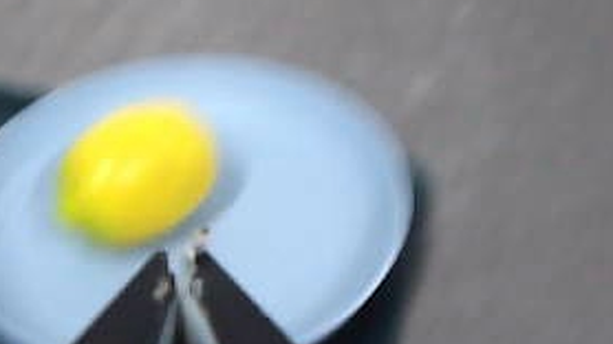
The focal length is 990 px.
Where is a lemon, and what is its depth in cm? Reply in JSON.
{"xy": [135, 173], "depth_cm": 41.1}
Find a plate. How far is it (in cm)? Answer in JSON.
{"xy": [318, 199], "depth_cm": 45.1}
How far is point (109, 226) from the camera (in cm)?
41.4
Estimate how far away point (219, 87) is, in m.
0.505
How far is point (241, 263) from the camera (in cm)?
42.7
